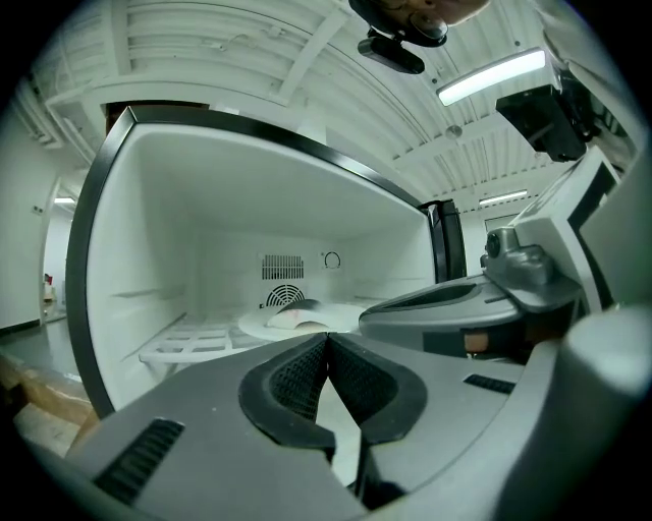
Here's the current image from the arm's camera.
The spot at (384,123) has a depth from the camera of 2.0 meters.
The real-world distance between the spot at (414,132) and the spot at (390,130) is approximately 0.5 meters.
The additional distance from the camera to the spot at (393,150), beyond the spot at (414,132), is 0.5 meters.
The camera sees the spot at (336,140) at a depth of 2.2 meters.
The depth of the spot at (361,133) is 2.3 meters.
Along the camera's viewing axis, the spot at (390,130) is 2.1 meters out.
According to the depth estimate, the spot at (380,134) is 2.2 meters from the camera.
